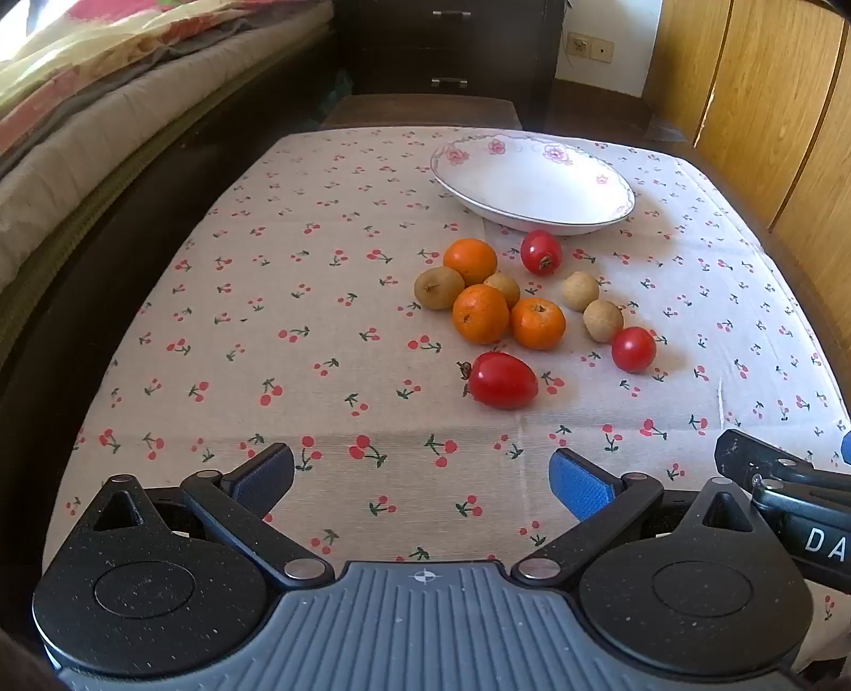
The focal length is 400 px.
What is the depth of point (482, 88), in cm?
86.7
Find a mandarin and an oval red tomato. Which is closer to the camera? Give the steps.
Mandarin: pixel (480, 310), depth ≈ 21.9 cm
Oval red tomato: pixel (503, 382), depth ≈ 19.8 cm
Depths: 19.8 < 21.9
Answer: oval red tomato
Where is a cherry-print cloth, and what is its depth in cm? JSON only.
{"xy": [285, 325], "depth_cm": 24.4}
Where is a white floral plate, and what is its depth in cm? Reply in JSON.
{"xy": [521, 180], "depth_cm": 35.7}
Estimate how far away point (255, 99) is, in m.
0.443
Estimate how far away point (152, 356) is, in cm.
22.1
